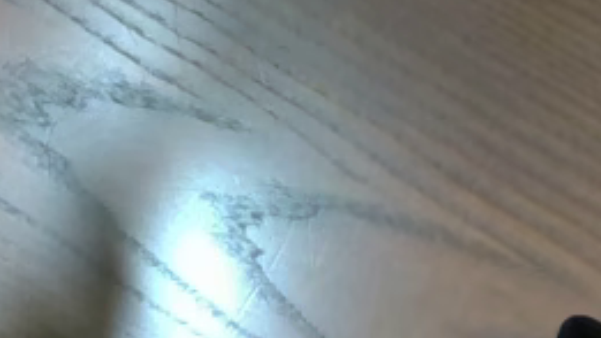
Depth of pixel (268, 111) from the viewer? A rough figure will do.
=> 26 cm
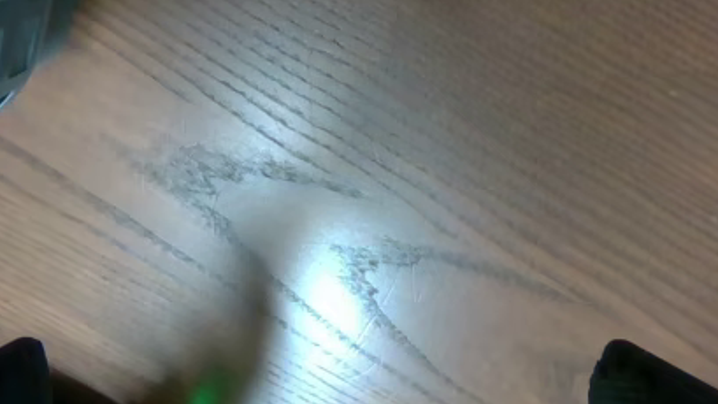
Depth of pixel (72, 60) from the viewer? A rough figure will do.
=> 25 cm
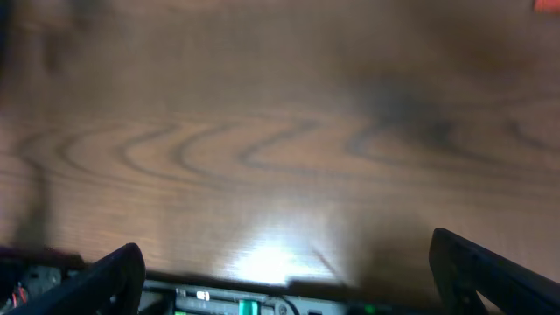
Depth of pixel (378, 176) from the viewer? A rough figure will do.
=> 33 cm
